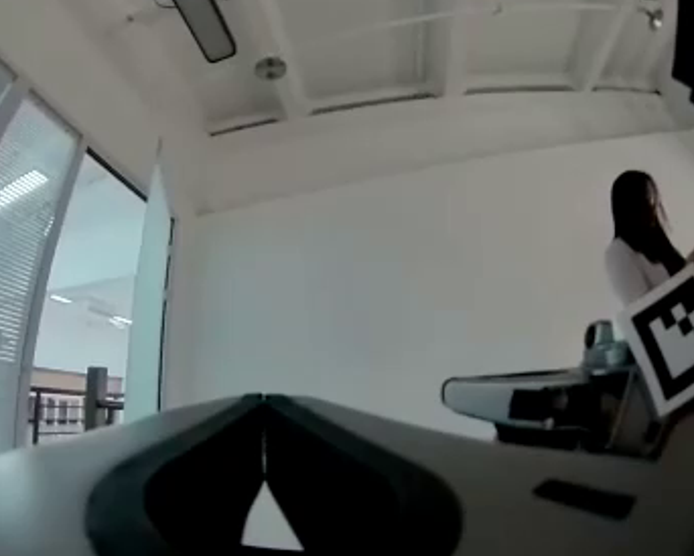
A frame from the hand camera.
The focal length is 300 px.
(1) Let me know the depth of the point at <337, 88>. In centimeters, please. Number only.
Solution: 256.4
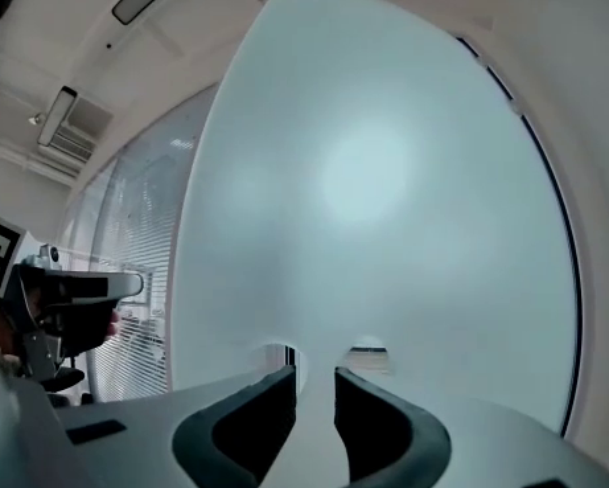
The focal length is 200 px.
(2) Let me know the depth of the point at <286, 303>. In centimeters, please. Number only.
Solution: 54.3
